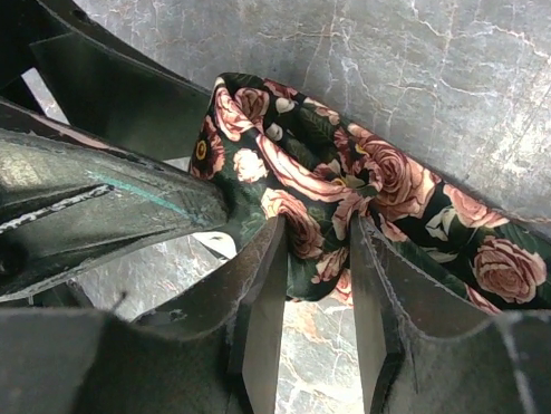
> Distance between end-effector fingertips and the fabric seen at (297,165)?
About 0.022 meters straight-line.
